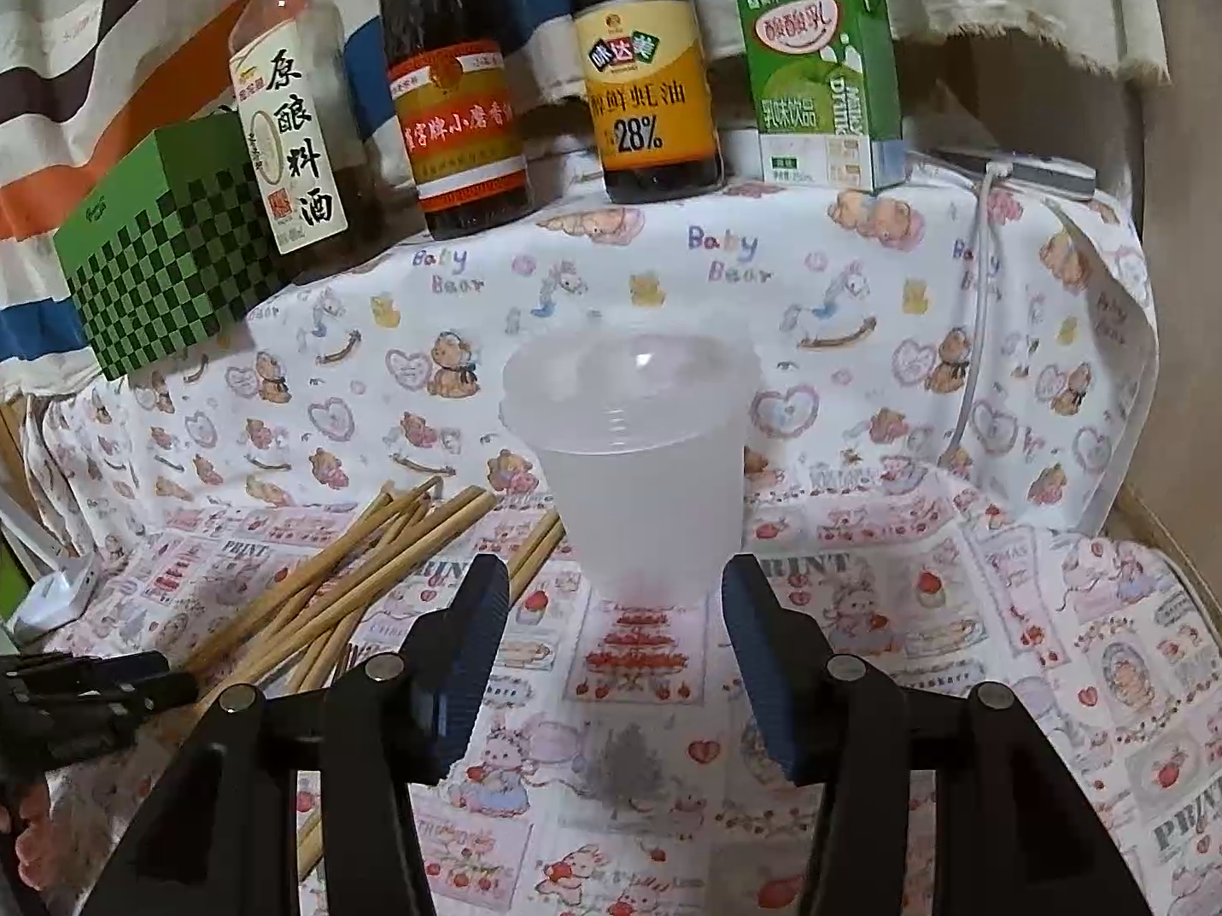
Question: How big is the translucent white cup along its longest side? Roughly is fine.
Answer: About 13 cm.

